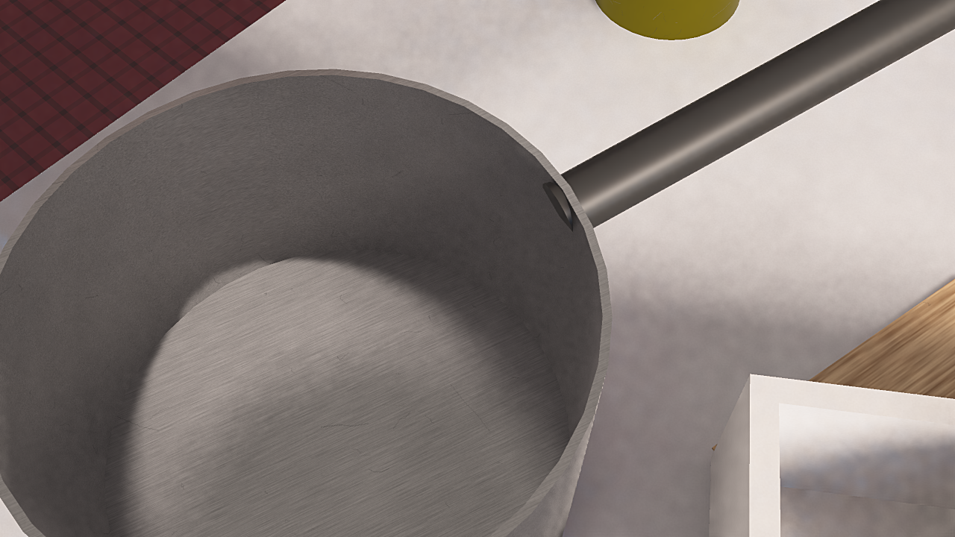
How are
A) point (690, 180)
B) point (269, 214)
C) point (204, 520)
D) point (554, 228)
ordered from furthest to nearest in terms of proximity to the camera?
point (690, 180), point (269, 214), point (204, 520), point (554, 228)

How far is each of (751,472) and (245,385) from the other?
0.212 meters

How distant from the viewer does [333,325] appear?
1.464 feet

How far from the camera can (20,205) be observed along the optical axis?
1.603 ft

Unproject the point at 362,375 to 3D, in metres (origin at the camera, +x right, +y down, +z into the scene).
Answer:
(-0.049, 0.045, 0.433)

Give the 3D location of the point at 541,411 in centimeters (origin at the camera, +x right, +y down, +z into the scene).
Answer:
(2.6, 5.9, 42.3)

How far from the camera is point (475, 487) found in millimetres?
406

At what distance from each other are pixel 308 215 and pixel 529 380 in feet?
0.389

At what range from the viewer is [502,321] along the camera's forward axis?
1.463ft

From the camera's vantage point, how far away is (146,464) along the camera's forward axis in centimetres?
41.3

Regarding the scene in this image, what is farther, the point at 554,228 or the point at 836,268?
the point at 836,268

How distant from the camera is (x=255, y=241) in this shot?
0.447 meters

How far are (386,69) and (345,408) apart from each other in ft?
0.635

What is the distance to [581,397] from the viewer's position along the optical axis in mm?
375

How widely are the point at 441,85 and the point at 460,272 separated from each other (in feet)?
0.385

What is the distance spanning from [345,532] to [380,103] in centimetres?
16.5

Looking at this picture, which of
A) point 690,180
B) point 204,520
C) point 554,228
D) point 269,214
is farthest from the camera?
point 690,180

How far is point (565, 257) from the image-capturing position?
36.7 cm

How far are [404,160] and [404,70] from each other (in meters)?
0.137

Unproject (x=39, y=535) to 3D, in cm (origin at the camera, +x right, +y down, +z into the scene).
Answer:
(-12.1, 7.4, 28.5)

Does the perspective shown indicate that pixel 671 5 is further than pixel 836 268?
Yes

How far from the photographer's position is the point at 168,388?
1.415 feet

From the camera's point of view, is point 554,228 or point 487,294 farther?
point 487,294
